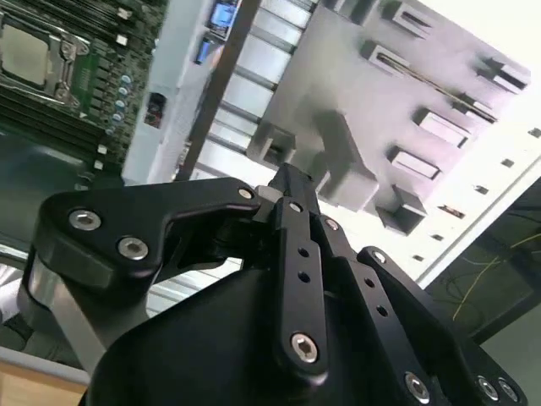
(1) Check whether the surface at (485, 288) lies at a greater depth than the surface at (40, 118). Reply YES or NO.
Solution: YES
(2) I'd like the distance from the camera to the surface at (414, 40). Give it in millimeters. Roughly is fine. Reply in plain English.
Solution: Relative to the camera, the surface at (414, 40) sits at a depth of 306 mm.
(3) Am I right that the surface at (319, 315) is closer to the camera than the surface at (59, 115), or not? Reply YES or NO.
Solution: YES
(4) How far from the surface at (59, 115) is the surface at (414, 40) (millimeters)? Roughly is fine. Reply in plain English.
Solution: The segment joining the surface at (414, 40) and the surface at (59, 115) has a length of 358 mm.
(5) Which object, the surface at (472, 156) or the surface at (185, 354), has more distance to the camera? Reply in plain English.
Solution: Comparing the surface at (472, 156) with the surface at (185, 354), the object at greater depth is the surface at (472, 156).
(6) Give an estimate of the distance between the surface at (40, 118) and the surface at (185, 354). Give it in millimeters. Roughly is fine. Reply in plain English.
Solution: The surface at (40, 118) and the surface at (185, 354) sit about 378 mm from each other.
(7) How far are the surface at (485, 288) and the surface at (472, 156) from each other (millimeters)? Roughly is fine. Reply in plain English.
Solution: Between the surface at (485, 288) and the surface at (472, 156), the distance is 1530 mm.
